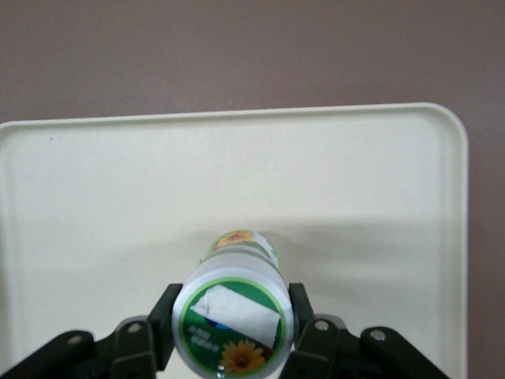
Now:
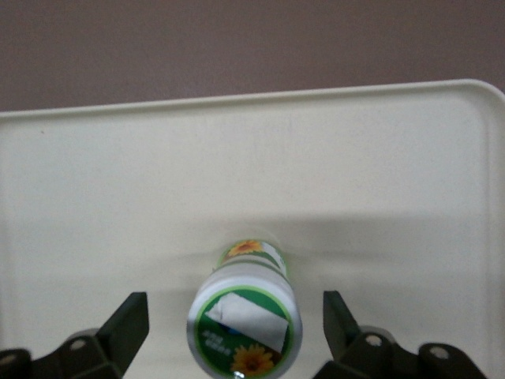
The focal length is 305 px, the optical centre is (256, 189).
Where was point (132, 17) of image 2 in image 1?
[133, 39]
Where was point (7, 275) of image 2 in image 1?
[16, 266]
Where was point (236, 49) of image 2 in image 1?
[225, 70]
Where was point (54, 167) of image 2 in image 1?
[60, 170]
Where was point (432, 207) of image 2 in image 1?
[395, 213]
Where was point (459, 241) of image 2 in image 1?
[418, 243]
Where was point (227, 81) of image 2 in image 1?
[217, 98]
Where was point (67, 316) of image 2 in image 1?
[69, 303]
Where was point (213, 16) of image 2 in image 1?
[205, 41]
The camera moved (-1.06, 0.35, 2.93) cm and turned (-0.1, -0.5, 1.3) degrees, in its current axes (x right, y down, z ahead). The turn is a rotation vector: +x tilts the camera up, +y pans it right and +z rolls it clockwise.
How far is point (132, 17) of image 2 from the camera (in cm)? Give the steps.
Match in image 1: (133, 39)
Lens distortion: small
Without the rotation = (133, 39) rotated by (0.1, 0.5, -1.3) degrees = (133, 42)
Disparity in y = 42 - 17 = 25 px
Pixels from centre = 42 - 189 = -147 px
Depth = (focal length * move down - pixels from centre * move ahead) / disparity = (305 * 0.35 - (-147) * 2.93) / 25 = (106.75 - (-430.71)) / 25 = 537.46 / 25 = 21.5 cm
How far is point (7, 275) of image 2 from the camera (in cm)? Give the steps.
Match in image 1: (16, 266)
Lens distortion: small
Without the rotation = (16, 266) rotated by (0.1, 0.5, -1.3) degrees = (22, 270)
Disparity in x = 22 - 7 = 15 px
Pixels from centre = 22 - 256 = -234 px
Depth = (focal length * move right - pixels from centre * move ahead) / disparity = (305 * (-1.06) - (-234) * 2.93) / 15 = (-323.3 - (-685.62)) / 15 = 362.32 / 15 = 24.2 cm
